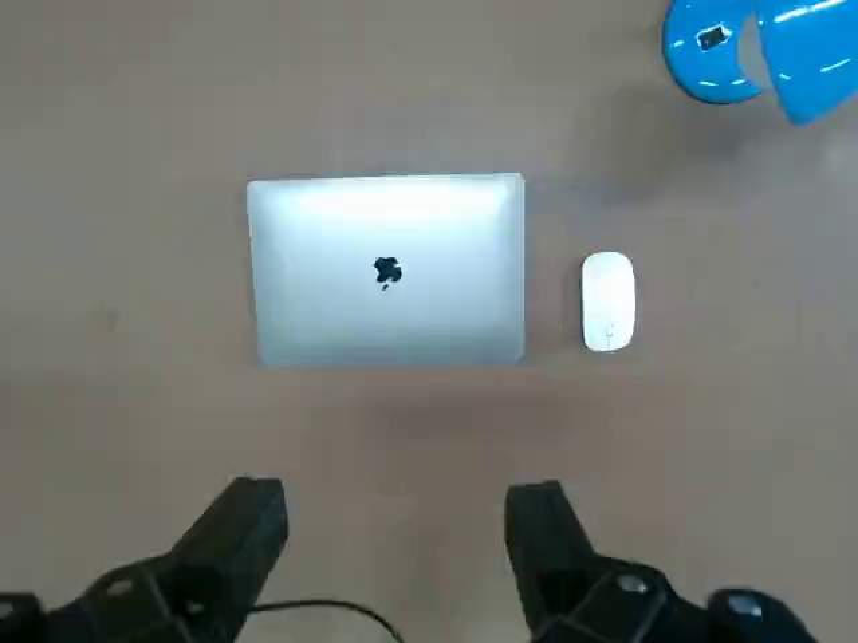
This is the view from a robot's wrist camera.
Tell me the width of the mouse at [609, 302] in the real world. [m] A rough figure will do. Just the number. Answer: 0.06
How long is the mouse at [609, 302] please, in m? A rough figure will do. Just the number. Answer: 0.11
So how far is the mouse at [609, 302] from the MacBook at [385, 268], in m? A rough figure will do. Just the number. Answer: 0.25
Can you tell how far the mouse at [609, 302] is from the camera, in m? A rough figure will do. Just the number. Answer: 0.58
